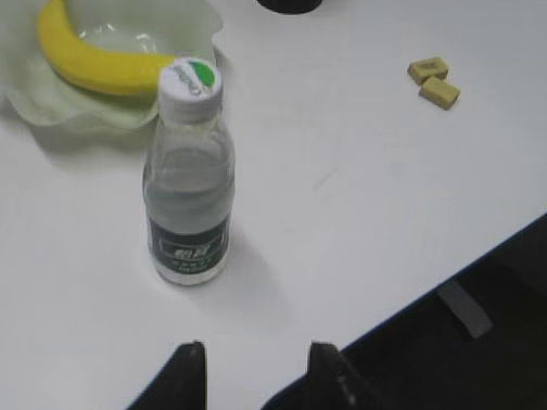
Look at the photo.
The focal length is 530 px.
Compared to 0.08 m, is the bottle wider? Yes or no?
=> no
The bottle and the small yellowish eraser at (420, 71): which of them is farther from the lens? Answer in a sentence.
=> The small yellowish eraser is further.
